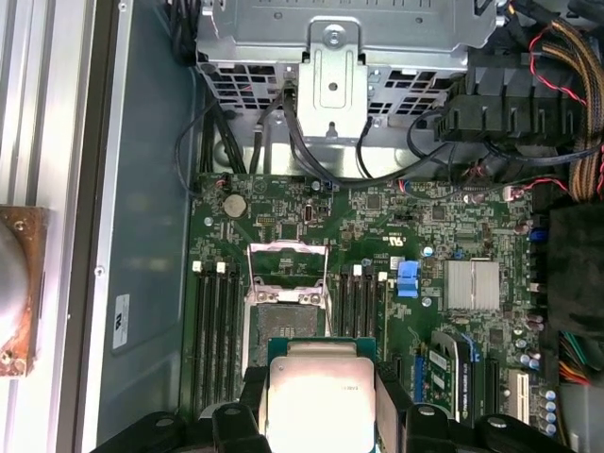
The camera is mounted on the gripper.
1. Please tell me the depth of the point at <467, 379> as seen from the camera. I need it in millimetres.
around 253 millimetres
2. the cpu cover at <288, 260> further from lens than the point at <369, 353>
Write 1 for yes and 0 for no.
1
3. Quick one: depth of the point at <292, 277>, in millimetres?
around 329 millimetres
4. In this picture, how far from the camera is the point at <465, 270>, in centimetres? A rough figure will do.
around 32 centimetres
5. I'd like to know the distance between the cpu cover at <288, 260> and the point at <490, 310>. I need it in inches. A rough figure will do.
around 7 inches
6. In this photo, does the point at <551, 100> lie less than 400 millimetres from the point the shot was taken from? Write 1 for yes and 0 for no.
1
